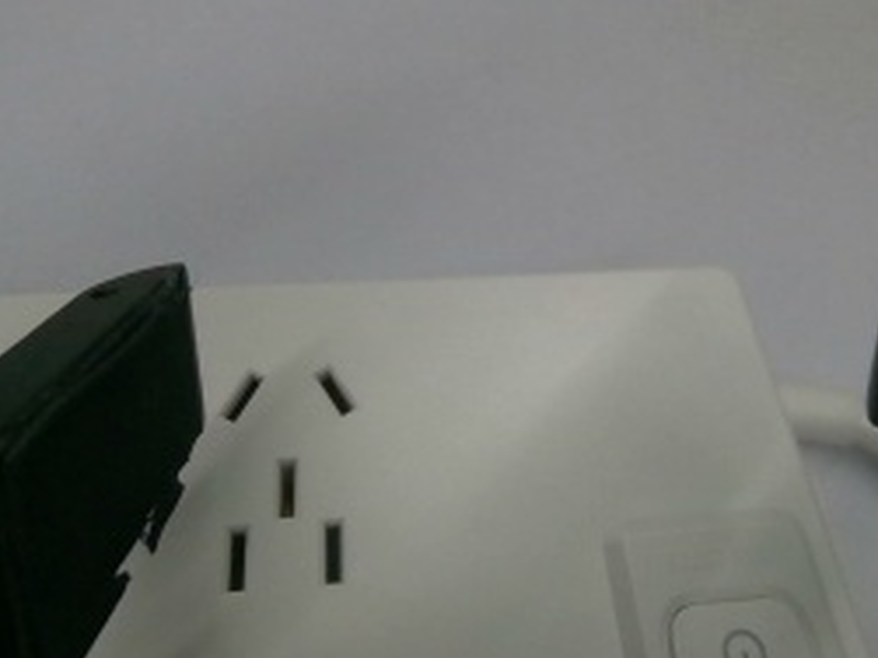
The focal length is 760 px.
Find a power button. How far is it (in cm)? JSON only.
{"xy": [729, 635], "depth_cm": 9.9}
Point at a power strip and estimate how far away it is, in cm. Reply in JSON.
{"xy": [498, 488], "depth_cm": 10.9}
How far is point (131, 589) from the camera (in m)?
0.099
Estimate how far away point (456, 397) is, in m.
0.117
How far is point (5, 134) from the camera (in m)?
0.173
